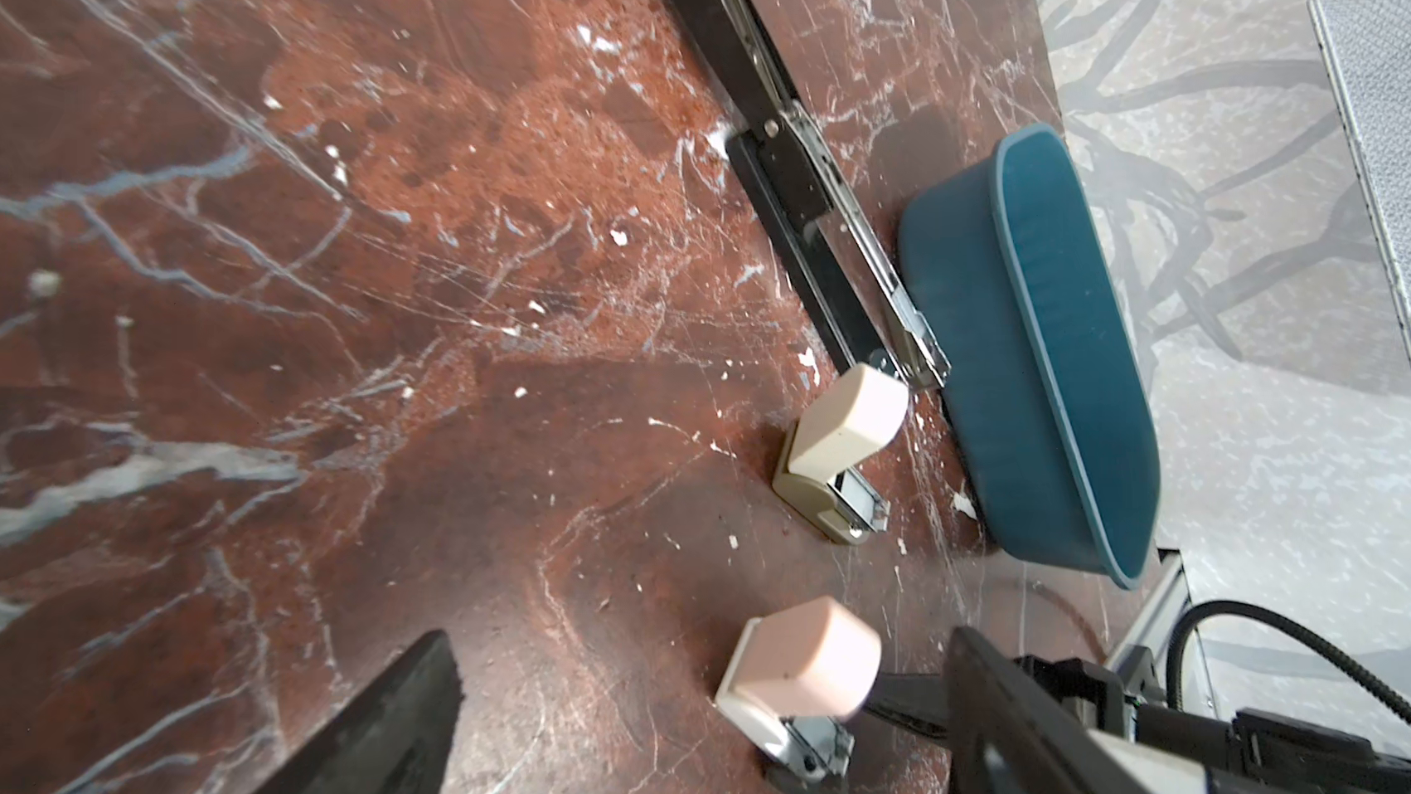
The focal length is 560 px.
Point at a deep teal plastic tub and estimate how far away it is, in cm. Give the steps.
Location: (1002, 263)
Edges: (972, 167), (1096, 572)
Apparent size = sqrt((1096 - 972)^2 + (572 - 167)^2) = 424 px
True size: about 21.2 cm
Depth = focal length * true size / apparent size = 560 * 21.2 / 424 = 28.0 cm
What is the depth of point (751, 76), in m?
0.232
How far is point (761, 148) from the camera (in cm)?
24.8
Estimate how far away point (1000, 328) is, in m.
0.289
